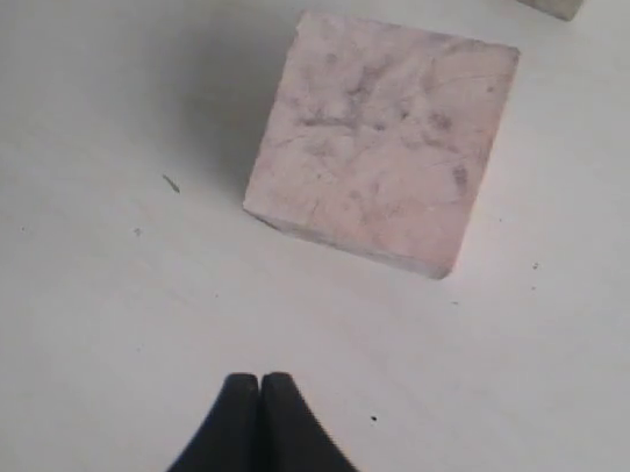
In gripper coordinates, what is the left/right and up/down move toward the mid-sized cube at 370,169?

You'd move 4.1 cm to the right and 3.1 cm up.

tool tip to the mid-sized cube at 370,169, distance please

Around 11.0 cm to the mid-sized cube at 370,169.

